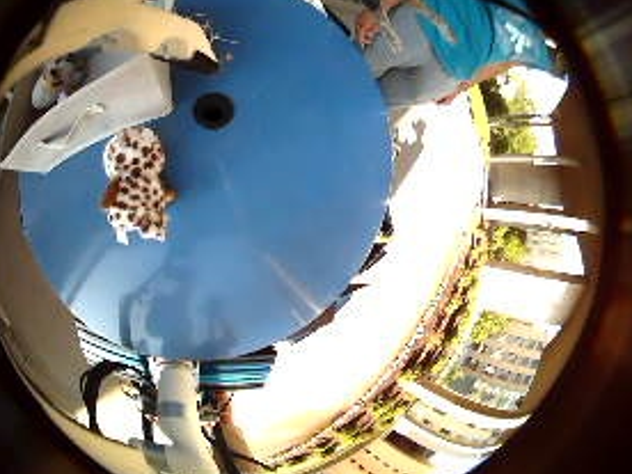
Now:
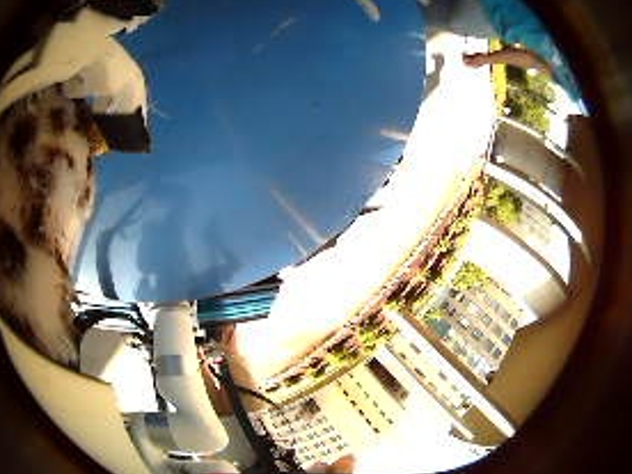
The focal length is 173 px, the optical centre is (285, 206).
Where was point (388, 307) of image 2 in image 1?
[403, 379]
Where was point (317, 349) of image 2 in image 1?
[324, 429]
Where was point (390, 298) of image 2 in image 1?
[405, 369]
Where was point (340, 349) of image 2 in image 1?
[351, 427]
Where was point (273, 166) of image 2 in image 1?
[264, 265]
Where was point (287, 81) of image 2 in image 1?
[273, 207]
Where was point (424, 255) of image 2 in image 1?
[436, 317]
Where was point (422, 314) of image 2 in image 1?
[443, 378]
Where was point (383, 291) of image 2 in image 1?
[396, 363]
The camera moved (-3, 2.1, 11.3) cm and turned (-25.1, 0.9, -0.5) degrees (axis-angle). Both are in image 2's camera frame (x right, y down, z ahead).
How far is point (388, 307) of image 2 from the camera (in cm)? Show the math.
In image 1: (403, 379)
Lens distortion: too large to triangulate
Depth by eye ~ 416.8 cm
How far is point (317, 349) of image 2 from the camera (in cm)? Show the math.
In image 1: (324, 429)
Lens distortion: too large to triangulate
Depth by eye ~ 390.0 cm
